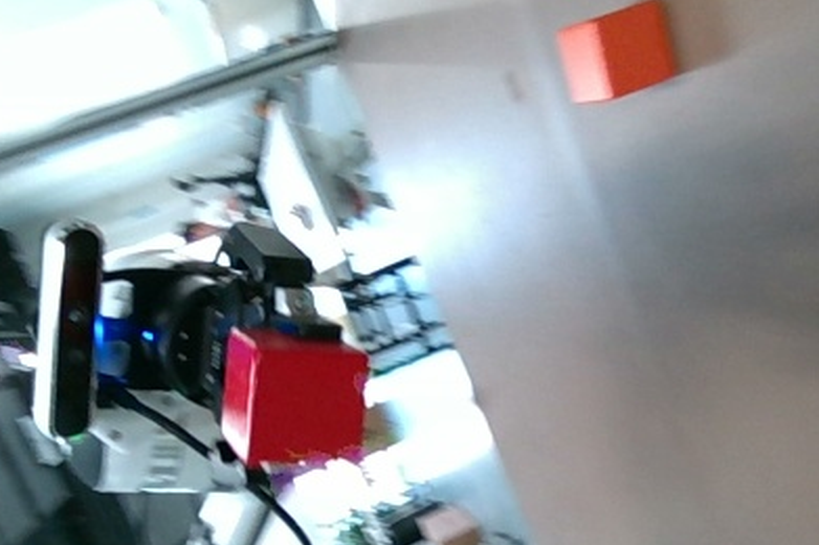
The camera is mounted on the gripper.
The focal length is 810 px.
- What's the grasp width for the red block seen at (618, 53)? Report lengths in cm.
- 4.7 centimeters
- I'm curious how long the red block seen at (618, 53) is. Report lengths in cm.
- 6.7 centimeters
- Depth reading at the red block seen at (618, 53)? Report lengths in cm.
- 49.5 centimeters
